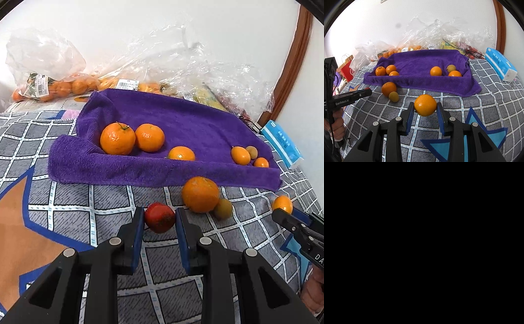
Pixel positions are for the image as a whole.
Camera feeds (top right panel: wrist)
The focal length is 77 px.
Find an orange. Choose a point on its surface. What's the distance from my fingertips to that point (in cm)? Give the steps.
Where the fingertips would meet: pixel (426, 106), depth ≈ 12.9 cm
Orange: pixel (425, 105), depth ≈ 10.0 cm
Ahead = object depth - fingertip depth = 10.0 - 12.9 = -2.9 cm
Right of the fingertips ≈ -0.1 cm
Down from the fingertips ≈ -1.0 cm
Total distance = √(ahead² + right² + down²) = √((-2.9)² + (-0.1)² + (-1.0)²) = 3.1 cm
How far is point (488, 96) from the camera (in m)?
0.13
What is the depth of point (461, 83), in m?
0.15
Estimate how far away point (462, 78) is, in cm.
15.2
